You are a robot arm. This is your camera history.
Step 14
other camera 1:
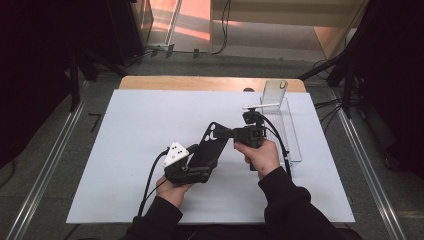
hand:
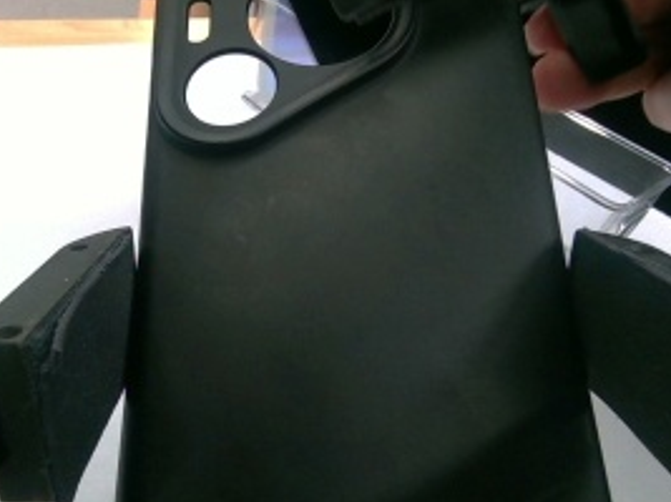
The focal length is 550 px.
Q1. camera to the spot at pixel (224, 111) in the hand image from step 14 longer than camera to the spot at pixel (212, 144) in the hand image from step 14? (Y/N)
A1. Y

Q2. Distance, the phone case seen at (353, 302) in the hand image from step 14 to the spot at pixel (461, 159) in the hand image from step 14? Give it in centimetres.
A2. 3.3

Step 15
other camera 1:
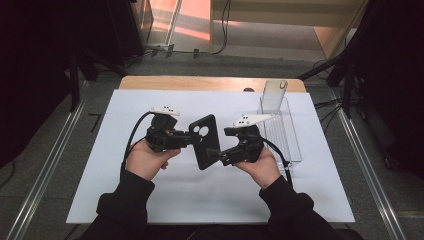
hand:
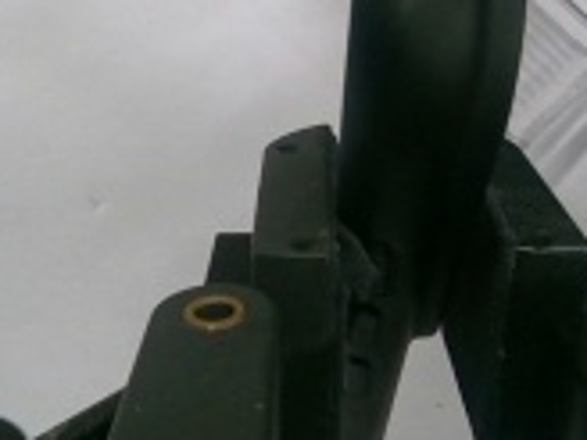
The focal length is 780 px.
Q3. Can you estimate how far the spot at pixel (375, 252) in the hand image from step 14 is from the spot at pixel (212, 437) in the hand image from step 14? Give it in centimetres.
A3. 4.1

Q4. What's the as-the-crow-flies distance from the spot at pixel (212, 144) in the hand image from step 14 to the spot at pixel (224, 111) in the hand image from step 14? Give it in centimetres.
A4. 28.0

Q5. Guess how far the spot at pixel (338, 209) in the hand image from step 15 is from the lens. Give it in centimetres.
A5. 9.0

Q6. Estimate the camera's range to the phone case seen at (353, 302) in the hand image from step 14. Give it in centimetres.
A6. 9.2

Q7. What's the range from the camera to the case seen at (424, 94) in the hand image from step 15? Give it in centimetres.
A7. 7.6

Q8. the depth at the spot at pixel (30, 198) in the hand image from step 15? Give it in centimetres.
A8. 26.0

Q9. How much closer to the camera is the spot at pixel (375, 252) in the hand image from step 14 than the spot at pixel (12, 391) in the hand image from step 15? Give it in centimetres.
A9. 13.6

